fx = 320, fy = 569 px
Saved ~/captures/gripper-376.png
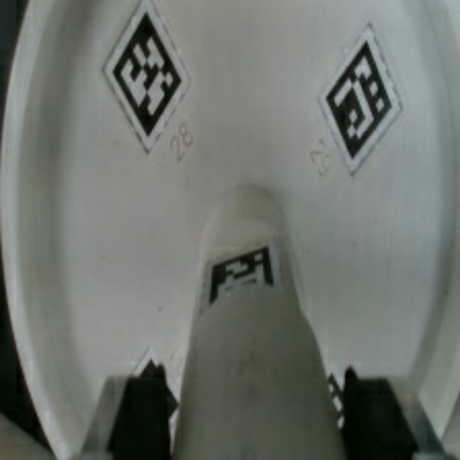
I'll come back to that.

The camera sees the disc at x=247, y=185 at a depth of fifteen centimetres.
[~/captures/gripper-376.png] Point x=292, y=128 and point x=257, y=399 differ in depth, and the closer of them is point x=257, y=399.
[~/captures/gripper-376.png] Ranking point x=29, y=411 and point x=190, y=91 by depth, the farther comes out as point x=29, y=411.
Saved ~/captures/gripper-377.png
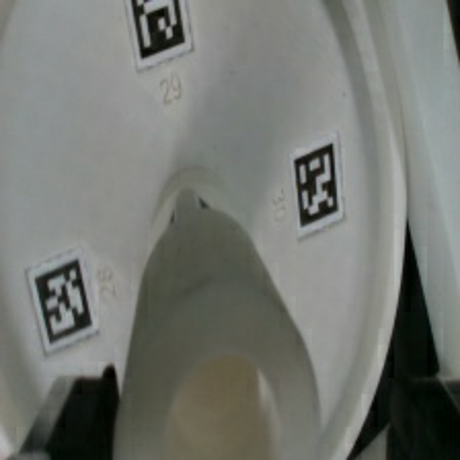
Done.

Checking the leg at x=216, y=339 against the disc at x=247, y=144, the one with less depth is the leg.
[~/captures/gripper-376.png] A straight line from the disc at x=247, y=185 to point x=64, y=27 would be eight centimetres long.
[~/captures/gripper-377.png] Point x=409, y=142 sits sixteen centimetres from the camera.
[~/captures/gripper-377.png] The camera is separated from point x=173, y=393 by six centimetres.
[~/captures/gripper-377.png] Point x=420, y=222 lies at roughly sixteen centimetres from the camera.
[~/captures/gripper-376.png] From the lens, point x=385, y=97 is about fourteen centimetres away.
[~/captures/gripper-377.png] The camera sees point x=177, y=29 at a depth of fifteen centimetres.
